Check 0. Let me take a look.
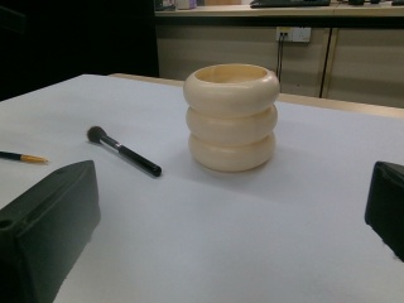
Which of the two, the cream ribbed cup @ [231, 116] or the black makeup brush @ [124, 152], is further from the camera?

the black makeup brush

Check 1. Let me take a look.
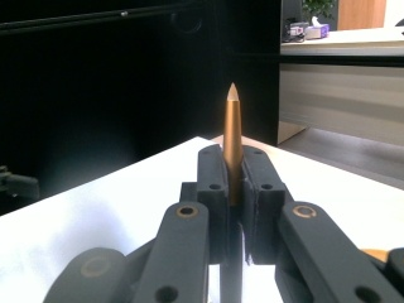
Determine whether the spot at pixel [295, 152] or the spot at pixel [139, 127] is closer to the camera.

the spot at pixel [139, 127]

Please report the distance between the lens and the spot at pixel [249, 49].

1.36 metres

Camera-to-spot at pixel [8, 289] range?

0.34 metres

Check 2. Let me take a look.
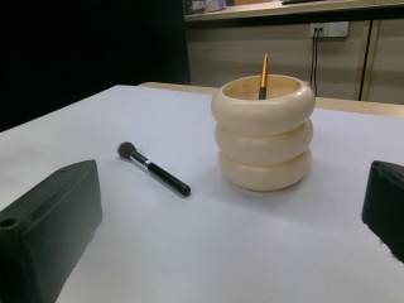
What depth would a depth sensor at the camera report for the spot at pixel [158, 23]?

1.41 metres

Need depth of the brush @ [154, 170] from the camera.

0.33 metres

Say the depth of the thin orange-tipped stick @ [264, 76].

0.30 metres

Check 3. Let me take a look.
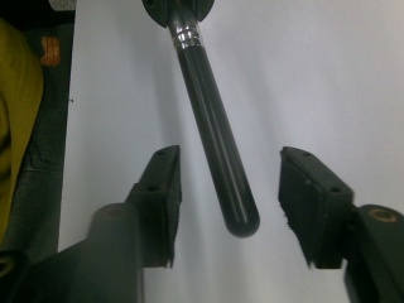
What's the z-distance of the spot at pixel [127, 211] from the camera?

0.07 metres

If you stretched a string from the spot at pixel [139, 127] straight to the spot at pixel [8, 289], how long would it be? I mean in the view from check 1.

1.07 metres

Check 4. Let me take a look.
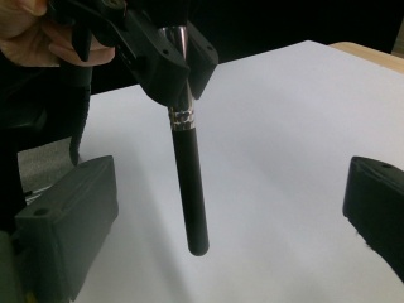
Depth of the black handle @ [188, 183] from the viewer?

0.13 metres

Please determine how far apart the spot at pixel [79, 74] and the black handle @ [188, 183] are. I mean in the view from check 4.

0.14 metres

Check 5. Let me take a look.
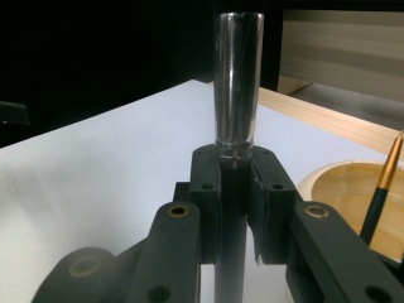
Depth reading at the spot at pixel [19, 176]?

0.42 metres

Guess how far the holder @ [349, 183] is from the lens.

0.20 metres

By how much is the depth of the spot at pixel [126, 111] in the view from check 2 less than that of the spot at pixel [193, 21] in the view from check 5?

0.62 metres

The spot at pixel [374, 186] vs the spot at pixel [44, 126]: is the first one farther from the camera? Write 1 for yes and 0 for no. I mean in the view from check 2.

0

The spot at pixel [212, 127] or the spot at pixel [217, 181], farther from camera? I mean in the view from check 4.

the spot at pixel [212, 127]

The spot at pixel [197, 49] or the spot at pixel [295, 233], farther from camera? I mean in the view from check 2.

the spot at pixel [197, 49]

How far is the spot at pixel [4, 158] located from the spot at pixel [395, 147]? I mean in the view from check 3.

0.31 metres

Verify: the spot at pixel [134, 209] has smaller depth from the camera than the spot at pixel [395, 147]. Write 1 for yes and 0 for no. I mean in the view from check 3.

1

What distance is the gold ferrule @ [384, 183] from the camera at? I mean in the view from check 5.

0.18 metres

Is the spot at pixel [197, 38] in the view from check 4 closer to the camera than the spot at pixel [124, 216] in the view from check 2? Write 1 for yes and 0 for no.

1

